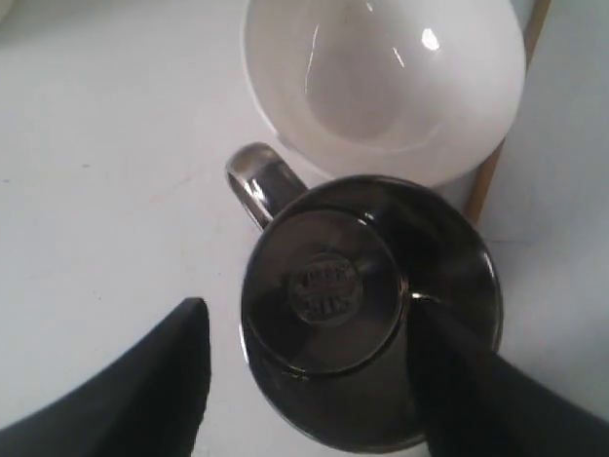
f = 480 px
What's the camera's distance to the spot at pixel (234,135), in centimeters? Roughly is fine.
approximately 22 centimeters
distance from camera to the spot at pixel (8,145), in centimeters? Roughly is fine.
approximately 21 centimeters
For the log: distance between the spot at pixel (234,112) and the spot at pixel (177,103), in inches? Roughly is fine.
approximately 1 inch
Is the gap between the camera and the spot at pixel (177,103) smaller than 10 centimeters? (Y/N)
N
